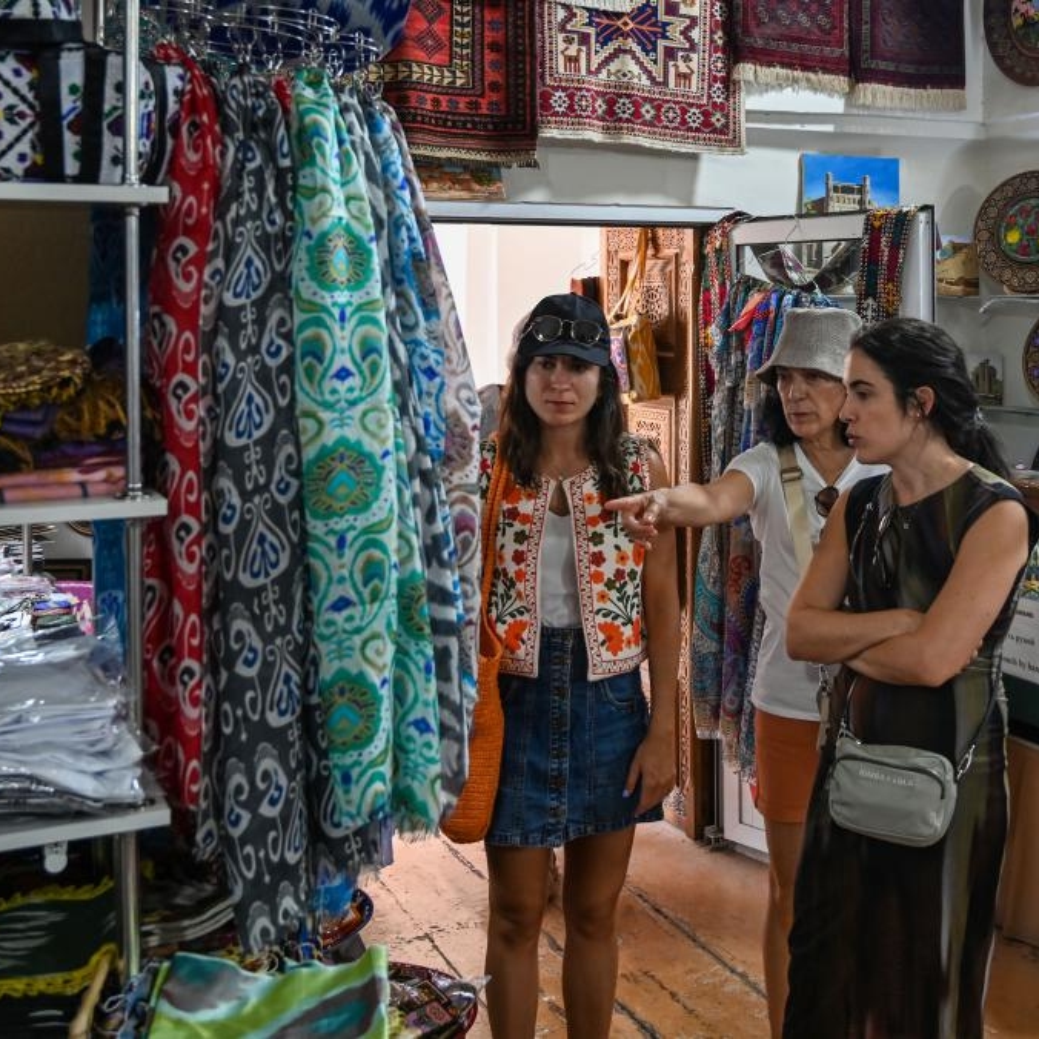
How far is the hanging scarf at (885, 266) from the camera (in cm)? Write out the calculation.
Endpoints: (891, 208), (873, 322)
Real size ≈ 28.7 cm
Size in pixels = √((891 - 873)² + (322 - 208)²) = 115 px
Focal length ≈ 1360 px
Depth = focal length × real size / size in pixels = 1360 × 28.7 / 115 = 339.4 cm
